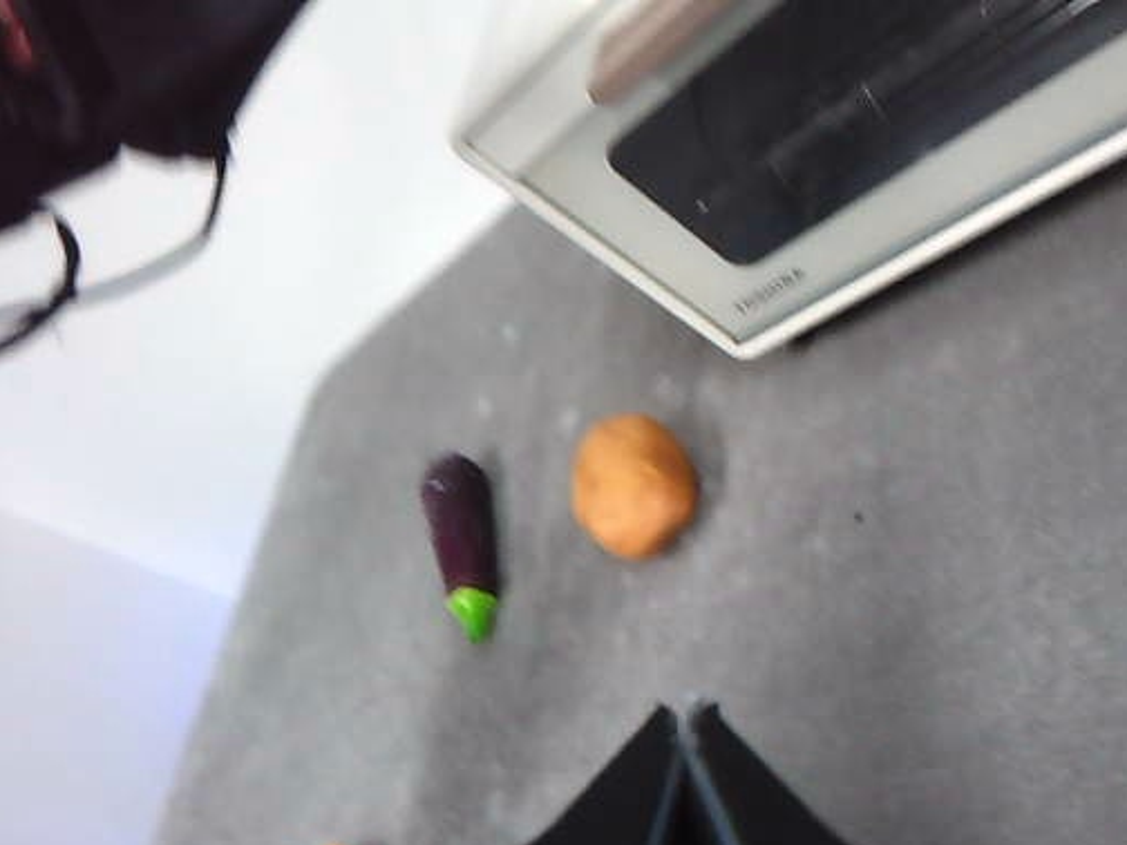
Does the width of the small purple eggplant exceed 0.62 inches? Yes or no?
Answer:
Yes
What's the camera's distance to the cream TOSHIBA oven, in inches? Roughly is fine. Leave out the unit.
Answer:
15
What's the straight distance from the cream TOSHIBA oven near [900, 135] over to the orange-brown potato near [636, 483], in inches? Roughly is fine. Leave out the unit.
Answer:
8
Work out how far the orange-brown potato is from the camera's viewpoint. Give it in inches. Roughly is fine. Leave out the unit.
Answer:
19
